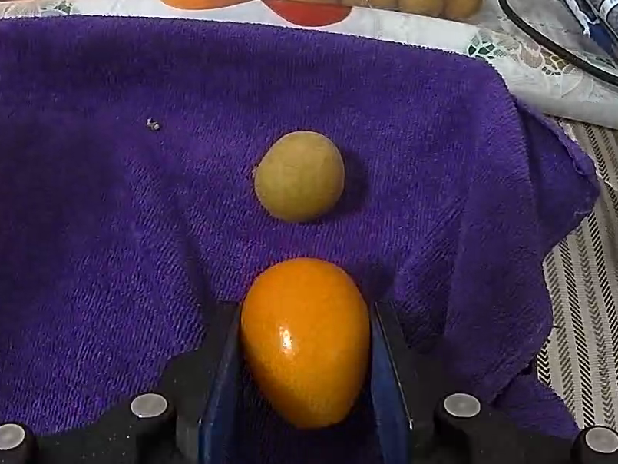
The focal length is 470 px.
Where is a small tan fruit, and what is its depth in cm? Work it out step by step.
Pixel: (300, 177)
Endpoints: (252, 177), (345, 177)
Size in the image = 345 - 252 = 93 px
True size ~ 2.7 cm
Depth = focal length * true size / size in the image = 470 * 2.7 / 93 = 13.6 cm
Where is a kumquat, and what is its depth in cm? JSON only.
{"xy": [305, 339], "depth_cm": 9.9}
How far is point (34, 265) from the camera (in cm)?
13.5
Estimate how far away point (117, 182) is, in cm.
15.4
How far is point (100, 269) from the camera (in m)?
0.135
